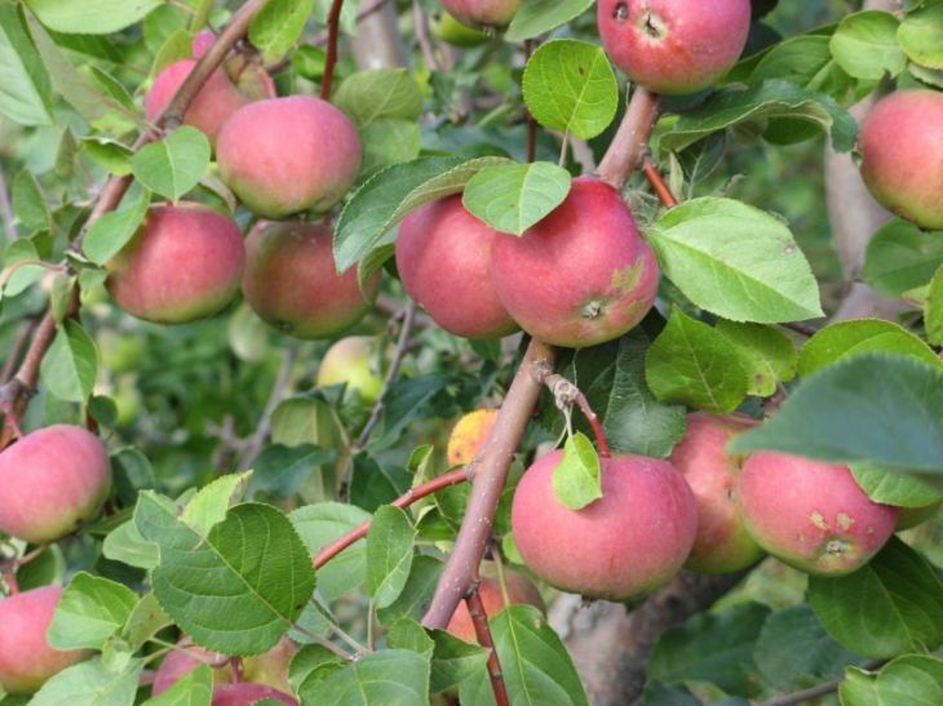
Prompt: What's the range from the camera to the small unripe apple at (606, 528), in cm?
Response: 70.7 cm

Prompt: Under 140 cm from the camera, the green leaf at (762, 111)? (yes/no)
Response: Yes

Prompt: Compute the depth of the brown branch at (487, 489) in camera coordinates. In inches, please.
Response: 29.1 in

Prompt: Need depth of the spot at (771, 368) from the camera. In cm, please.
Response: 76.3 cm

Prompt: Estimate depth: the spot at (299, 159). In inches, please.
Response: 33.8 in

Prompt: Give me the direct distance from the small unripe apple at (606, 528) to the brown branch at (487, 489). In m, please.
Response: 0.055 m

